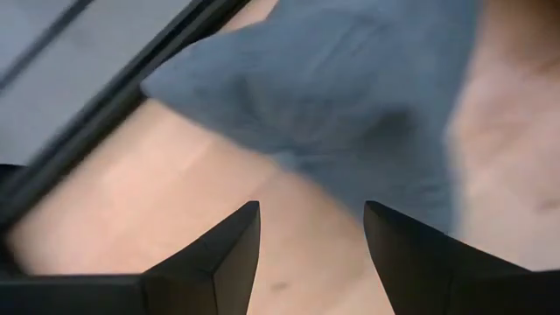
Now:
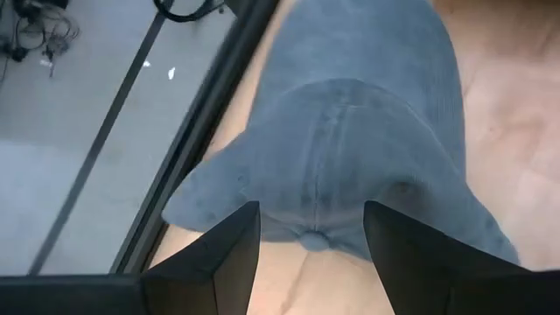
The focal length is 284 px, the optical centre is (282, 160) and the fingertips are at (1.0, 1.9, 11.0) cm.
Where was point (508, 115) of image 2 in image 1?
[494, 116]
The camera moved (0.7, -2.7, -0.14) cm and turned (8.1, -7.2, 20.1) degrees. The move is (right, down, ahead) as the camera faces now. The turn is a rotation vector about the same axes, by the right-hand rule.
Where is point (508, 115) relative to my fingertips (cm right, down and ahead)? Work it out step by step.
Match in image 1: (494, 116)
Lens distortion: small
With the camera's turn undone = (494, 116) rotated by (-8.1, 7.2, -20.1) degrees = (522, 72)
Disparity in y = 72 - 115 = -43 px
Pixels from centre = 72 - 160 = -88 px
Depth = (focal length * move down - pixels from centre * move ahead) / disparity = (284 * (-2.7) - (-88) * (-0.14)) / (-43) = (-766.8 - 12.32) / (-43) = -779.12 / (-43) = 18.1 cm
Right of the camera ~ 14.6 cm
Down from the camera ~ -2.9 cm
From the fingertips = (right, down, depth) - fingertips = (14.6, -2.9, 18.1) - (1.0, 1.9, 11.0) = (13.6, -4.8, 7.1) cm
Between the fingers? no
